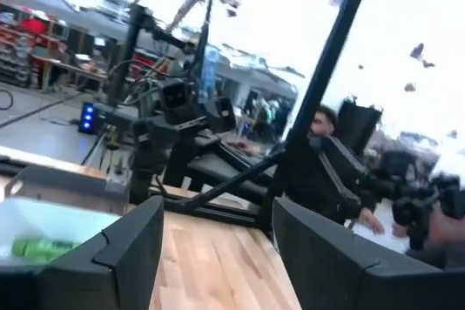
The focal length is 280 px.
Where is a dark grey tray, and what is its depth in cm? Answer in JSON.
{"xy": [43, 183], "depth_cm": 58.9}
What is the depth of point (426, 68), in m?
2.888
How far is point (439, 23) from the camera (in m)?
2.746
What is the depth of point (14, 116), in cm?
377.4
